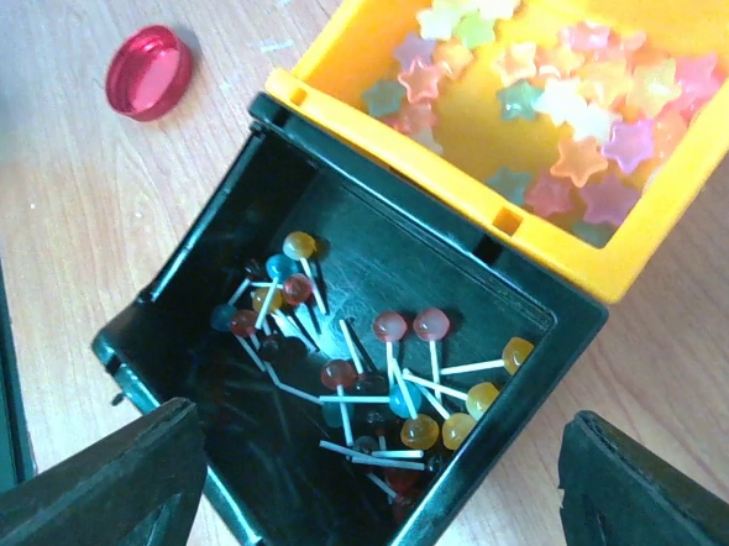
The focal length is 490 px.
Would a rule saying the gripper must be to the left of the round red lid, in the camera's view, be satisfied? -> no
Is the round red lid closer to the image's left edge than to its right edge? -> yes
